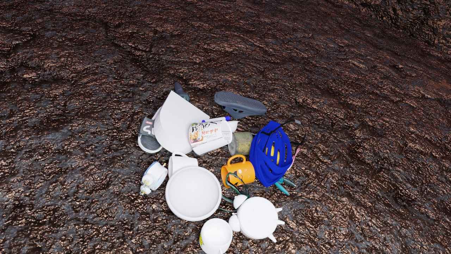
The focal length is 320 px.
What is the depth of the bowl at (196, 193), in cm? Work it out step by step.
Edges: (165, 193), (221, 193)
Real size ~ 18.0 cm
Apparent size = 221 - 165 = 56 px
Distance = focal length * real size / apparent size = 320 * 18.0 / 56 = 102.9 cm
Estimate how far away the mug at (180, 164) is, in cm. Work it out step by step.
Edges: (168, 164), (198, 164)
Real size ~ 10.3 cm
Apparent size = 198 - 168 = 30 px
Distance = focal length * real size / apparent size = 320 * 10.3 / 30 = 109.9 cm
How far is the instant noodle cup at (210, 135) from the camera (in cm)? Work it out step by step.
Edges: (188, 137), (232, 137)
Real size ~ 15.5 cm
Apparent size = 232 - 188 = 44 px
Distance = focal length * real size / apparent size = 320 * 15.5 / 44 = 112.7 cm
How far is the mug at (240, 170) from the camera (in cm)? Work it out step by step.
Edges: (220, 174), (253, 166)
Real size ~ 11.6 cm
Apparent size = sqrt((253 - 220)**2 + (174 - 166)**2) = 34 px
Distance = focal length * real size / apparent size = 320 * 11.6 / 34 = 109.2 cm
